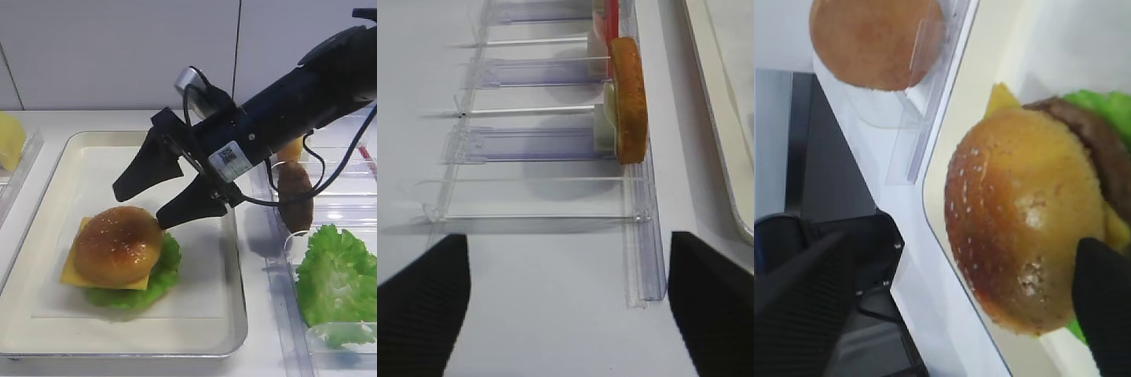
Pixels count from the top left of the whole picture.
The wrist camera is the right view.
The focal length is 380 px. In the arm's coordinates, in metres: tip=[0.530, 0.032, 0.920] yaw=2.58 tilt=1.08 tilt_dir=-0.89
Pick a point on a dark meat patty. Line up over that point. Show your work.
Dark meat patty: at (1112, 161)
Spot straight below the gripper: (1017, 247)
Gap right in the picture ~ 0.009 m
Gap up in the picture ~ 0.029 m
Picture right, in the arm's axes = (cos(yaw), sin(yaw)) = (cos(2.58), sin(2.58)) = (-0.846, 0.533)
Picture up, in the arm's axes = (-sin(yaw), cos(yaw)) = (-0.533, -0.846)
Move = gap right * picture right + gap up * picture up = 0.009 * (-0.846, 0.533) + 0.029 * (-0.533, -0.846) = (-0.023, -0.020) m
Target = tip + move = (0.530, 0.032) + (-0.023, -0.020) = (0.507, 0.012) m
Distance to move = sqrt((-0.023)**2 + (-0.020)**2) = 0.030 m
Lined up before the move (within 0.02 m)? 0.030 >= 0.02, so no
